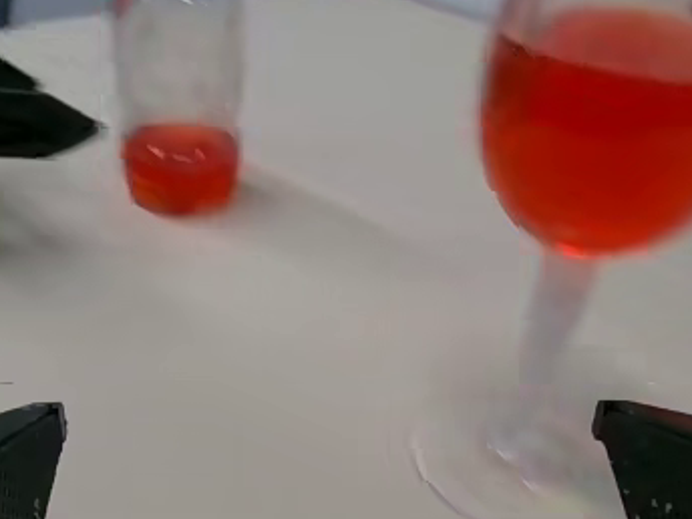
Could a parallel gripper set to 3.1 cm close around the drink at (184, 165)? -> No
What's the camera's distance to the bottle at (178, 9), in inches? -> About 13.8 in
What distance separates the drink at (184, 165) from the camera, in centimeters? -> About 39.9 cm
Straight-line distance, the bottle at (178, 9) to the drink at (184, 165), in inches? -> About 3.0 in
